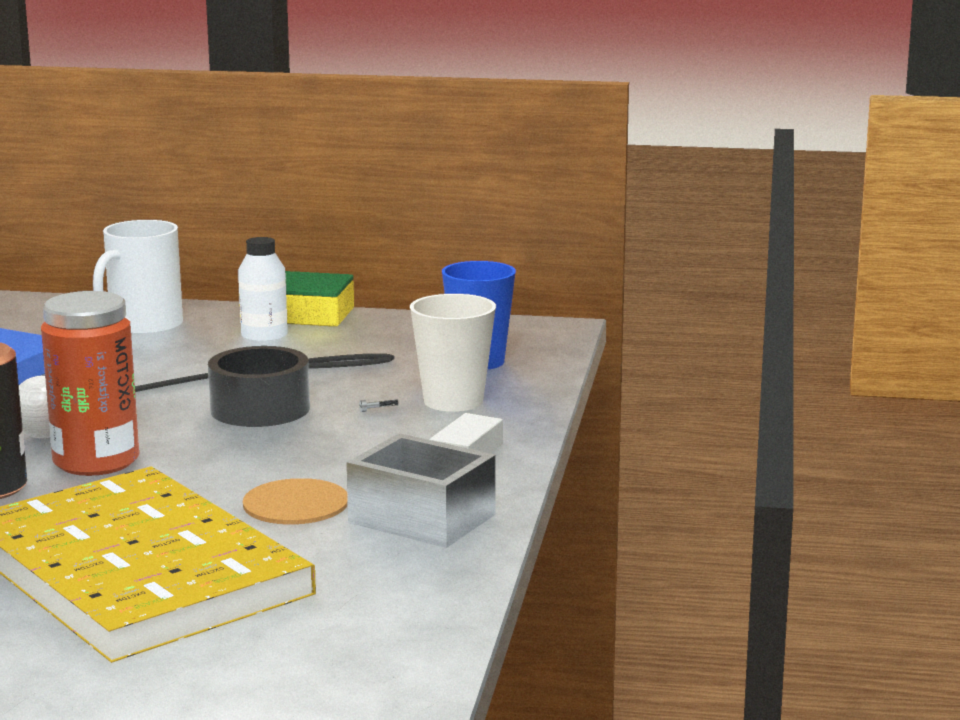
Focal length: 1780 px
Can you tell how far the jar seen at (90, 382) is from the camera, in centimeters?
150

Okay, the surface at (175, 547) versus the mug seen at (143, 272): which one's closer to the camera?
surface at (175, 547)

Looking at this photo, what's the depth of the bottle seen at (262, 291), in centimeters?
187

If I'm looking through this camera, how far away is the surface at (397, 501), in centimeters?
140

Which is further into the scene, the surface at (381, 707) or the surface at (448, 499)?
surface at (448, 499)

Check if the surface at (463, 380) is closer to camera than the surface at (289, 550). Return a boolean.
false

please estimate depth for the surface at (15, 122)
Measure in centimeters.
209

